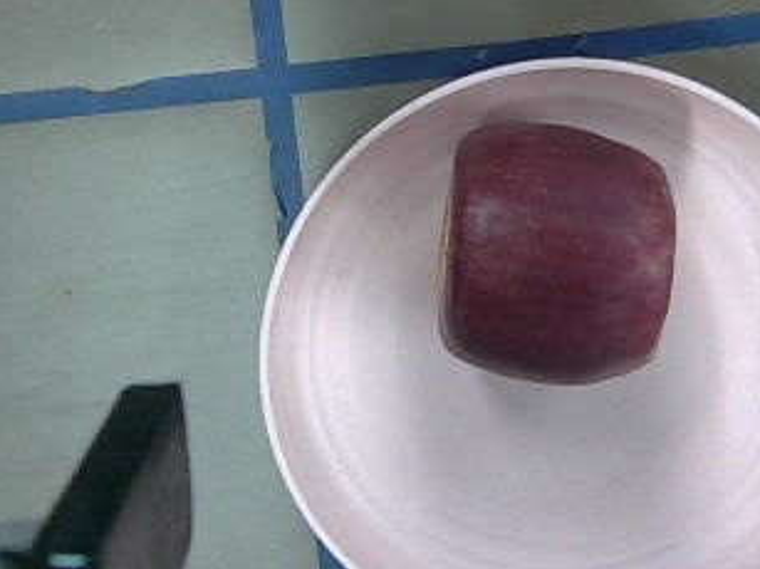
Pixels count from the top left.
- Looking at this photo, is the wide pink plate or the dark red apple farther from where the picture was taken?
- the wide pink plate
- the dark red apple how wide
Measure in centimetres.
- 6.3 centimeters
